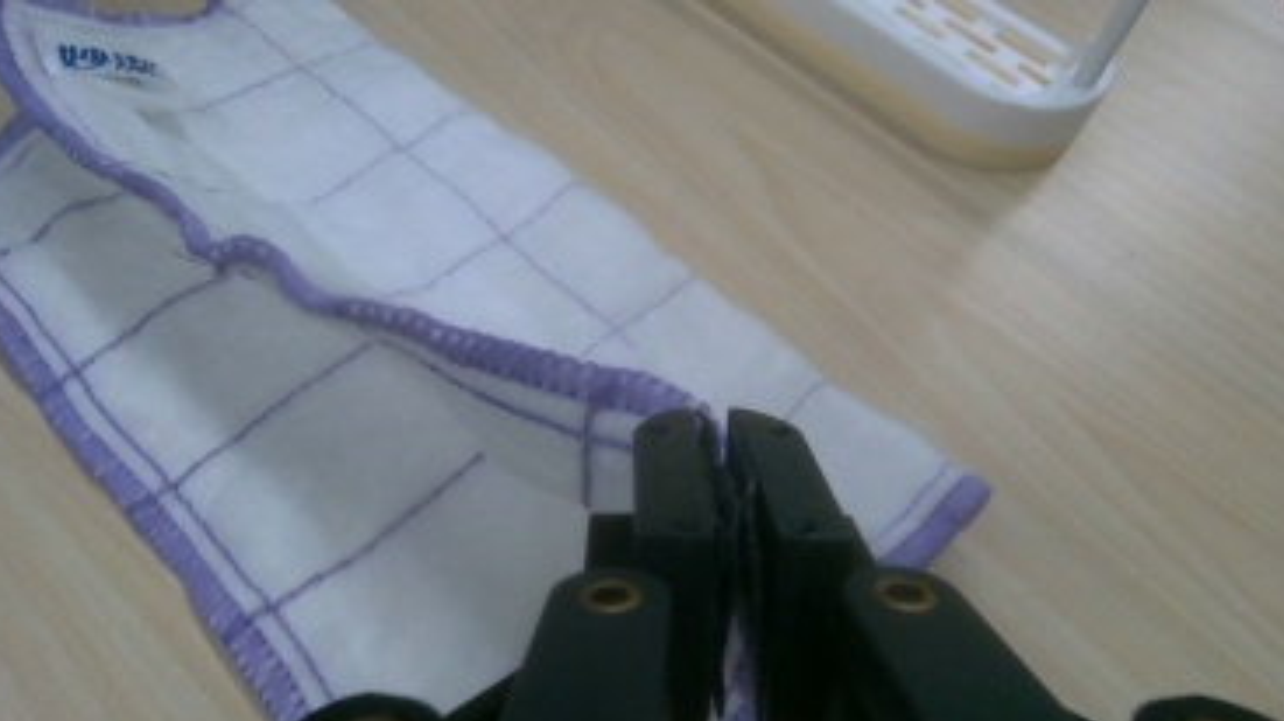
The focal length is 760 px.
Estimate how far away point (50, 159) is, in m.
0.22
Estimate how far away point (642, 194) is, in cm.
23.3
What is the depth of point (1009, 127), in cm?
23.6
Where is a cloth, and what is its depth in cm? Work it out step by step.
Location: (348, 334)
Opposite edges: (204, 615), (547, 159)
Size in the image = sqrt((547 - 204)**2 + (615 - 159)**2) = 571 px
Real size ~ 15.7 cm
Depth = focal length * real size / size in the image = 760 * 15.7 / 571 = 20.9 cm
